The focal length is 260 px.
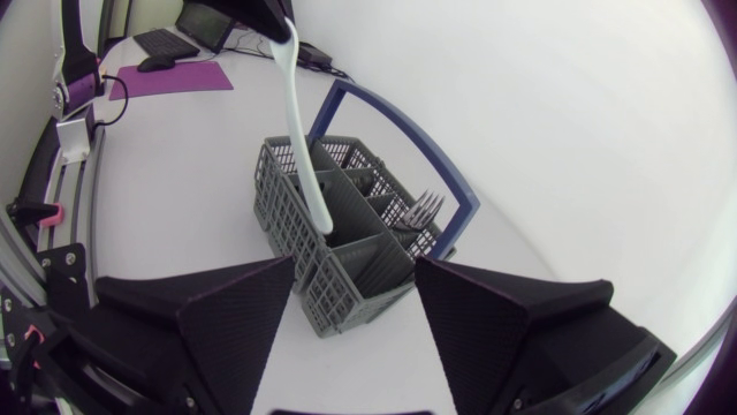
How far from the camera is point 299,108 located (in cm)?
66.0

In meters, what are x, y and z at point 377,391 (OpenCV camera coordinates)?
(0.022, 0.221, 0.233)

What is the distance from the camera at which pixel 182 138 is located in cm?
39.6

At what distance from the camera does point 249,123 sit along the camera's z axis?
0.51 m

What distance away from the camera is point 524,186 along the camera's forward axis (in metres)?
0.64

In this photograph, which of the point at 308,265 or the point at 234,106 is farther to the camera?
the point at 234,106

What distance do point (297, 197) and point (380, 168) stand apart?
0.15m

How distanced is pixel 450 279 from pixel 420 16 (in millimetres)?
967

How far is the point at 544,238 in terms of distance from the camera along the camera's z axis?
0.61m

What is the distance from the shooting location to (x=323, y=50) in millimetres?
1153

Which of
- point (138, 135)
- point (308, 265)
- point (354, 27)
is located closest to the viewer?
point (308, 265)

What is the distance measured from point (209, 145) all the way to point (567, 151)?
0.84 meters

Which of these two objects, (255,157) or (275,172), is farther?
(255,157)

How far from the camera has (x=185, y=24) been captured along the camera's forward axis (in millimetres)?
830

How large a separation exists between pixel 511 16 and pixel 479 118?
35.1cm

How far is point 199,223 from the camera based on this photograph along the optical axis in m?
0.30

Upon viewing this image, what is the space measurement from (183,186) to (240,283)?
34.9cm

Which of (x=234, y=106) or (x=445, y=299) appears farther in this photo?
(x=234, y=106)

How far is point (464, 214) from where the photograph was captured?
187 millimetres

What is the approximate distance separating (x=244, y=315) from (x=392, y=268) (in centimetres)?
20.7

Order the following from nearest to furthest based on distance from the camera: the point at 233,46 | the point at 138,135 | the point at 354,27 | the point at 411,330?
1. the point at 411,330
2. the point at 138,135
3. the point at 233,46
4. the point at 354,27

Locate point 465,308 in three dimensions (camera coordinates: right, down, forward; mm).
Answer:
(32, 34, 68)

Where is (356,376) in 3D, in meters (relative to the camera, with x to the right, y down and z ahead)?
(-0.002, 0.202, 0.240)
